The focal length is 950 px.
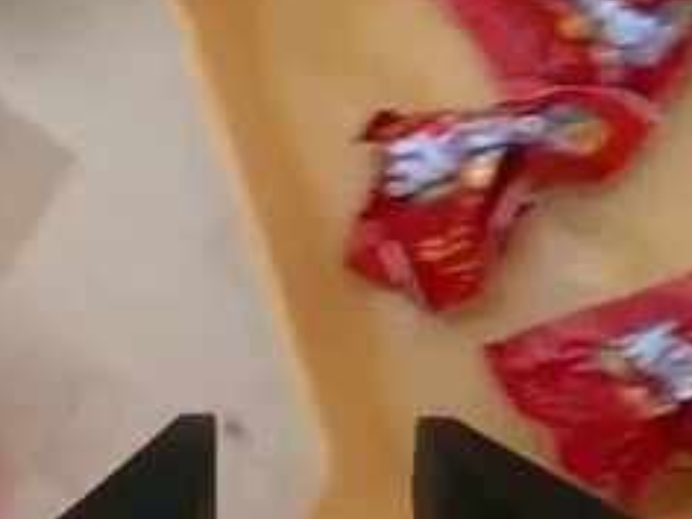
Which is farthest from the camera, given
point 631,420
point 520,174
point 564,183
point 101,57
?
point 101,57

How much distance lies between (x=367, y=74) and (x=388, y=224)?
0.162ft

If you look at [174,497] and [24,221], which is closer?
[174,497]

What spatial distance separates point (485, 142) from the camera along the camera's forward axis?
0.751ft

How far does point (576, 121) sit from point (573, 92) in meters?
0.01

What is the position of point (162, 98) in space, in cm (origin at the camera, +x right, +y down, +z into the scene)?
(-5.8, -5.0, 29.0)

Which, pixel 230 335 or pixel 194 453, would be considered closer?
pixel 194 453

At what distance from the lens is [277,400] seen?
0.864 feet

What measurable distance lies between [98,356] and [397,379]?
0.09 metres

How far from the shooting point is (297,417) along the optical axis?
0.856 feet

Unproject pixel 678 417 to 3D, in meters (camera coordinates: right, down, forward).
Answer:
(0.067, 0.032, 0.200)

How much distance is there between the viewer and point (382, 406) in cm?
24.6

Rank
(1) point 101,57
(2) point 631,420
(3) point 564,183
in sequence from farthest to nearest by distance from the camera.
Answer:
(1) point 101,57
(3) point 564,183
(2) point 631,420

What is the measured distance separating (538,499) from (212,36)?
189 millimetres

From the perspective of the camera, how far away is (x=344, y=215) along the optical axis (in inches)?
10.36

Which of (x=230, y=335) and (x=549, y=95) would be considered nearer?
(x=549, y=95)

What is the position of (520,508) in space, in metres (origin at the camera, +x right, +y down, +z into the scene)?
(0.014, 0.021, 0.080)

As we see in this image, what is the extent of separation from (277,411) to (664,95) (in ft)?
0.43

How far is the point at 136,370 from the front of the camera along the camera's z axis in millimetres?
275

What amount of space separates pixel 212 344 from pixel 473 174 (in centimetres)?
9.1

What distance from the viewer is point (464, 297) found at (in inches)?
9.22

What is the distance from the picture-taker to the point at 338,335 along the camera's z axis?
240mm

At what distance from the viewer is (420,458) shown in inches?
4.06
